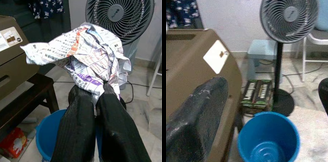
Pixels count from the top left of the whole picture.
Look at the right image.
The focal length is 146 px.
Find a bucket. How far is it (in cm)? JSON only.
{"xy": [269, 138], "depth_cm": 82.0}
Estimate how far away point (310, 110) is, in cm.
101.4
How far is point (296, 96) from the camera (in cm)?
112.0
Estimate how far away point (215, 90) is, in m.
0.077
